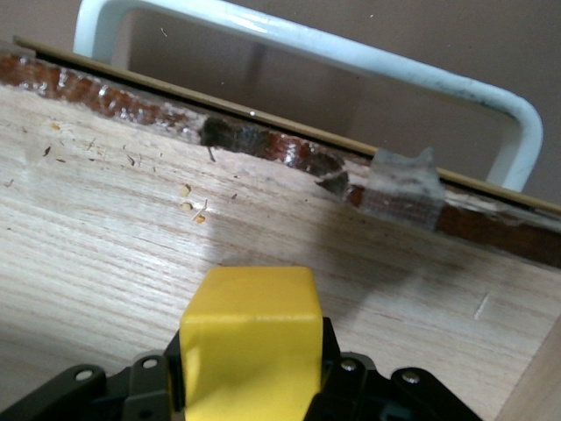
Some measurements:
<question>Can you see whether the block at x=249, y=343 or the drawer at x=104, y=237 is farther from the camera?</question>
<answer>The drawer</answer>
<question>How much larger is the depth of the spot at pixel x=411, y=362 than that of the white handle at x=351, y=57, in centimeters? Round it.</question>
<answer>7 centimetres</answer>
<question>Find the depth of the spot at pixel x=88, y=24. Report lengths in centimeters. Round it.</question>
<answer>12 centimetres</answer>
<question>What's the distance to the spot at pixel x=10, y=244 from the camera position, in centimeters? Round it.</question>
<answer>18 centimetres</answer>
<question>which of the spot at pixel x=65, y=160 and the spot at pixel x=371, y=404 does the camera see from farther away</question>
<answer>The spot at pixel x=65, y=160</answer>
